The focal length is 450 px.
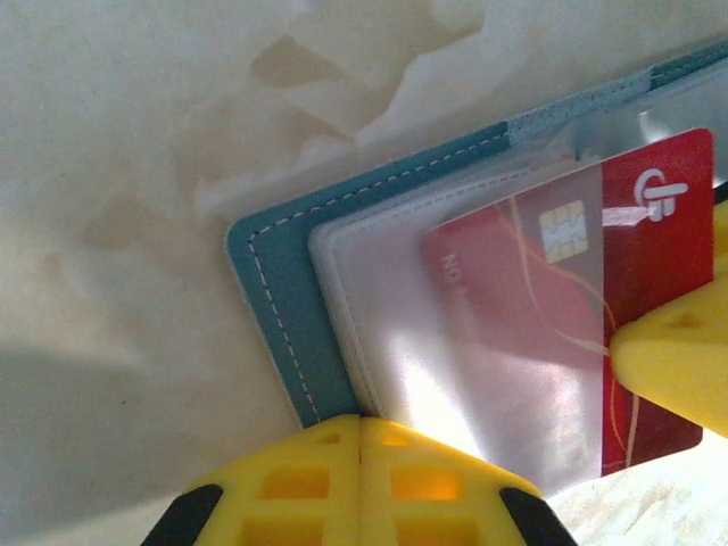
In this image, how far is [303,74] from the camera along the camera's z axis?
74 mm

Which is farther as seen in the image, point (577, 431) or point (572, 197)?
point (577, 431)

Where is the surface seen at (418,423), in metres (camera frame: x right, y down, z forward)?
(0.012, 0.029, 0.088)

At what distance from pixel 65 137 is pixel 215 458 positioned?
0.06 meters

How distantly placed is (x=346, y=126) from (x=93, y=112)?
1.55 inches

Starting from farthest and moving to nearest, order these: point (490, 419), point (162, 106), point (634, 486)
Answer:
point (634, 486), point (490, 419), point (162, 106)

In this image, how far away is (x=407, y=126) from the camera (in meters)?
0.09

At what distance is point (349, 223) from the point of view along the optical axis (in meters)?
0.07

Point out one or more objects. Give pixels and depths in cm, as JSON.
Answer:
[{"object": "card holder", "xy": [274, 308], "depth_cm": 8.0}]

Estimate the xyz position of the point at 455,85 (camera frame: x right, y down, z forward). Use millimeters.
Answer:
(19, -37, 87)

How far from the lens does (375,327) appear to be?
79 millimetres

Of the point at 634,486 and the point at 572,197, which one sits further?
the point at 634,486

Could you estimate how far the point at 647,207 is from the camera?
83mm

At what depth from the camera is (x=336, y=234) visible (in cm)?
7.3

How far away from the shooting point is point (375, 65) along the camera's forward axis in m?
0.08

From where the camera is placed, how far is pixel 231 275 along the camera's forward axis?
0.254 ft
